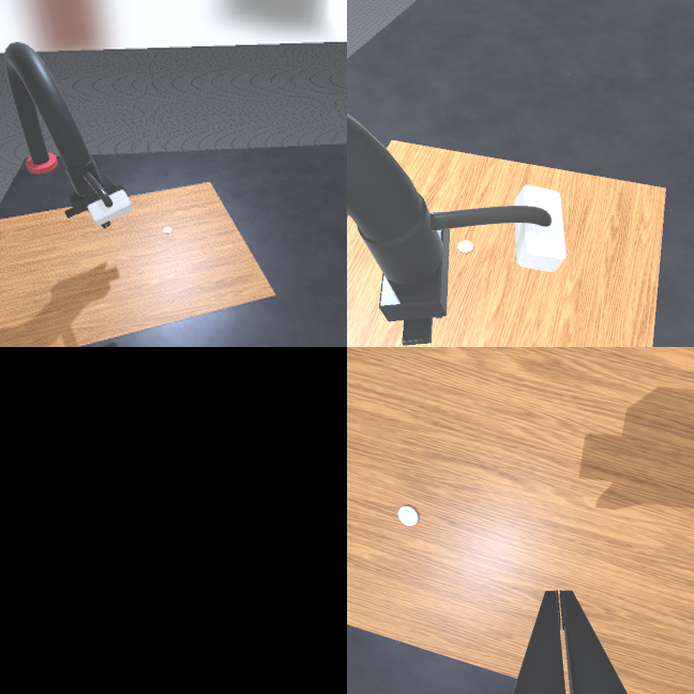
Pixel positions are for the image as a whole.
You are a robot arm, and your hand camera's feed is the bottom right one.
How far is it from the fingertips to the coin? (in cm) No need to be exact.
15
